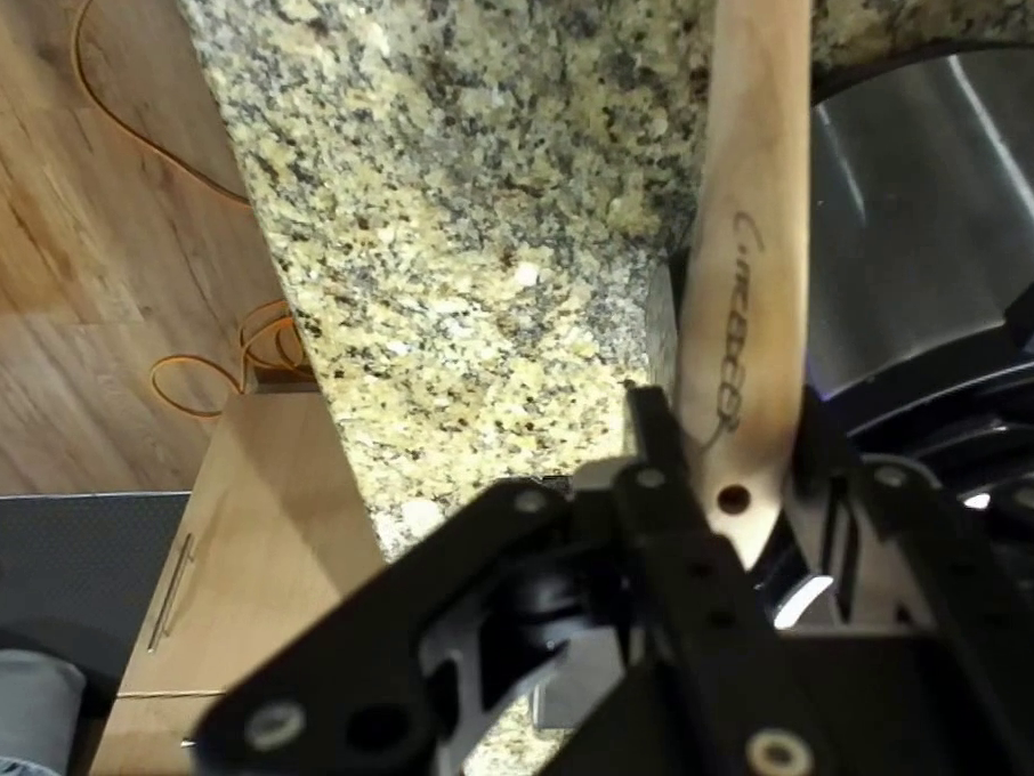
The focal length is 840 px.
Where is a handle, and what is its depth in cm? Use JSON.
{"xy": [742, 317], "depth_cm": 14.7}
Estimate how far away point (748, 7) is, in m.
0.15
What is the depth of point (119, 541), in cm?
226.1
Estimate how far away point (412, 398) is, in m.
0.52
